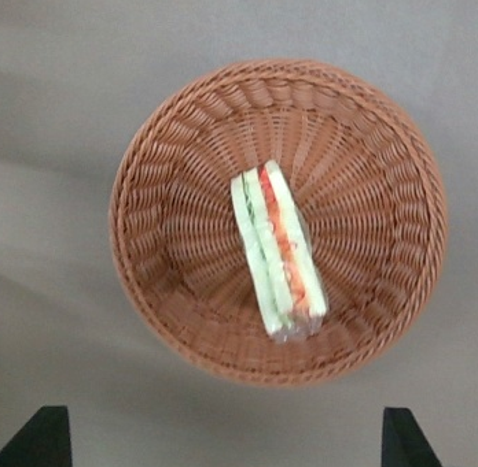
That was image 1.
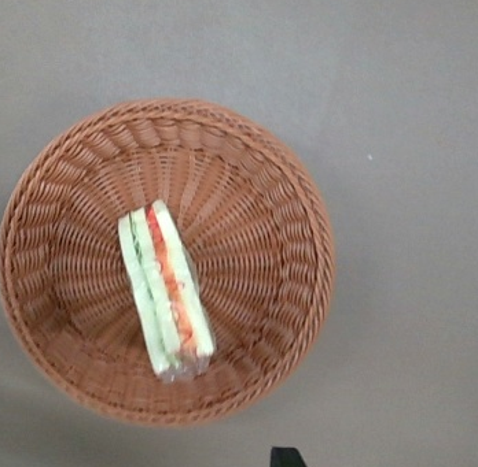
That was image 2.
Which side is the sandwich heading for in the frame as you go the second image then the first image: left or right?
right
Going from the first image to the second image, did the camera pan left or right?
right
